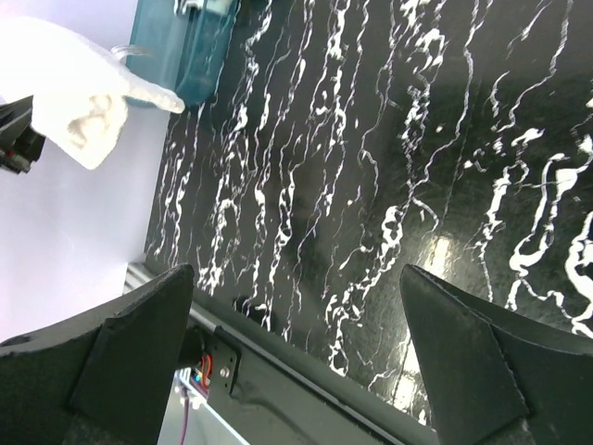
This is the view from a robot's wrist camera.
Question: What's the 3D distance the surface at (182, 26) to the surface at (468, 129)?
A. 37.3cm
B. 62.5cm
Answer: B.

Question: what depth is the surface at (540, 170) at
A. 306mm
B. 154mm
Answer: A.

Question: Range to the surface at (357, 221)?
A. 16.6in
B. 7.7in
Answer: A.

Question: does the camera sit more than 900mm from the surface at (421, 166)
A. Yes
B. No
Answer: B.

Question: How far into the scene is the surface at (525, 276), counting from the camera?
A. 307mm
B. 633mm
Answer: A.

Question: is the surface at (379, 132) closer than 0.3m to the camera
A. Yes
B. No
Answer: B.

